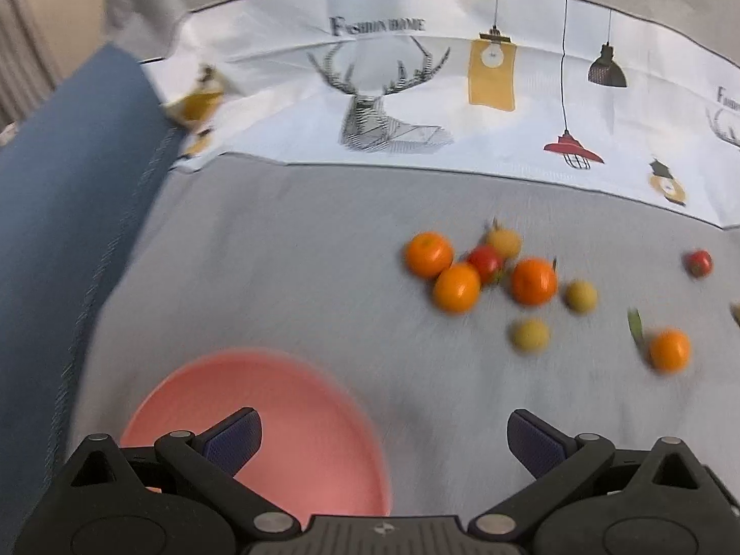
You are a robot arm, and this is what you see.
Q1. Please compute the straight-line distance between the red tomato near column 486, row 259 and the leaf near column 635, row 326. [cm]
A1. About 15.3 centimetres

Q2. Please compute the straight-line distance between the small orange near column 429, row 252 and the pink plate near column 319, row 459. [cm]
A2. About 17.9 centimetres

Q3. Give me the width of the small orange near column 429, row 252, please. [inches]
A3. About 1.6 inches

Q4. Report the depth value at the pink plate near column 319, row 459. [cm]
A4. About 23.9 centimetres

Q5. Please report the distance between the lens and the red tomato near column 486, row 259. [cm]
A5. About 30.4 centimetres

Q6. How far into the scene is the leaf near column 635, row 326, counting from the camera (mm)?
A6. About 288 millimetres

